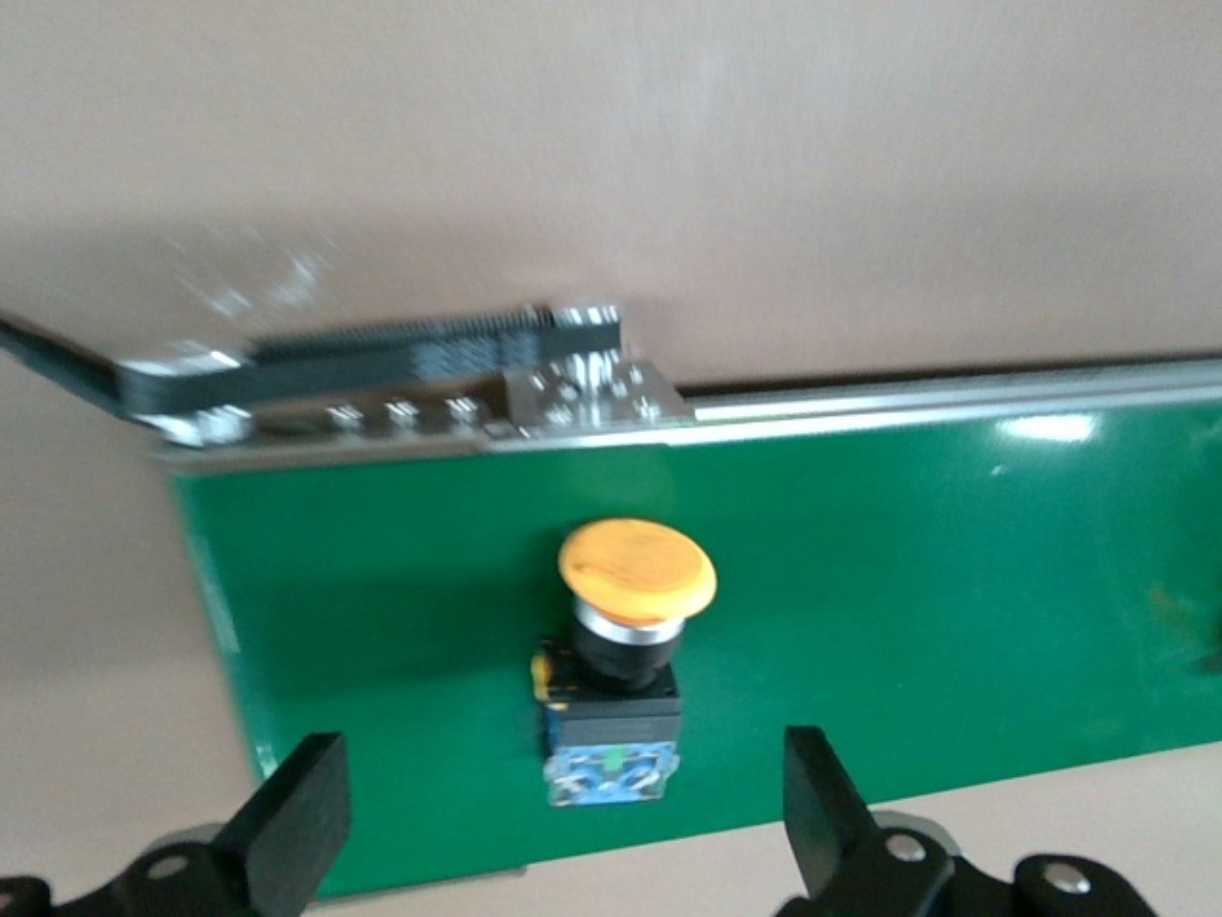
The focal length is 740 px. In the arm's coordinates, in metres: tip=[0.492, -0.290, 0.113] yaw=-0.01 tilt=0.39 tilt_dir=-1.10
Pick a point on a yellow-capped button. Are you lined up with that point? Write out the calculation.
Yellow-capped button: pixel (623, 660)
Going straight down, the gripper lands at: (546, 612)
Offset right in the picture ≈ 0.018 m
Offset up in the picture ≈ -0.004 m
Picture right, in the arm's axes = (cos(yaw), sin(yaw)) = (cos(-0.01), sin(-0.01)) = (1.000, -0.010)
Picture up, in the arm's axes = (-sin(yaw), cos(yaw)) = (0.010, 1.000)
Move = offset right × picture right + offset up × picture up = 0.018 × (1.000, -0.010) + (-0.004) × (0.010, 1.000) = (0.018, -0.004) m
Goal = tip + move = (0.492, -0.290) + (0.018, -0.004) = (0.510, -0.294) m
Distance to move = √(0.018² + (-0.004)²) = 0.018 m
Lined up (within 0.02 m)? 0.018 < 0.02, so yes
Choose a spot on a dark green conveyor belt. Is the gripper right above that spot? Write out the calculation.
Dark green conveyor belt: pixel (953, 610)
Going straight down, the gripper lands at: (546, 612)
Offset right in the picture ≈ 0.130 m
Offset up in the picture ≈ -0.019 m
Picture right, in the arm's axes = (cos(yaw), sin(yaw)) = (cos(-0.01), sin(-0.01)) = (1.000, -0.010)
Picture up, in the arm's axes = (-sin(yaw), cos(yaw)) = (0.010, 1.000)
Move = offset right × picture right + offset up × picture up = 0.130 × (1.000, -0.010) + (-0.019) × (0.010, 1.000) = (0.130, -0.020) m
Goal = tip + move = (0.492, -0.290) + (0.130, -0.020) = (0.622, -0.310) m
Distance to move = √(0.130² + (-0.020)²) = 0.132 m
Lined up (within 0.02 m)? 0.132 ≥ 0.02, so no
